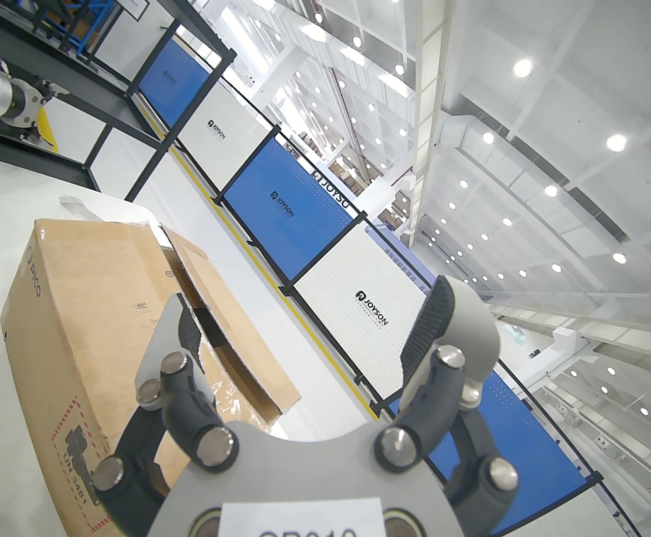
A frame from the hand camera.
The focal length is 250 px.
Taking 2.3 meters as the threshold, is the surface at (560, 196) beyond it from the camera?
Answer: yep
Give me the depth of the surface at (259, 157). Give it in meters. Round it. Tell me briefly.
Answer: Relative to the camera, the surface at (259, 157) sits at a depth of 2.76 meters.
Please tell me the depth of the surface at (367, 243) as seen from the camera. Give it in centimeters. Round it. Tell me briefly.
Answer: In camera coordinates, the surface at (367, 243) has a depth of 244 centimeters.
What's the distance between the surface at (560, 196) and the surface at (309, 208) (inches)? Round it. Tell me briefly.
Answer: Taking depth into account, the surface at (560, 196) and the surface at (309, 208) are 205 inches apart.
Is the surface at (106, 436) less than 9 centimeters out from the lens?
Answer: nope
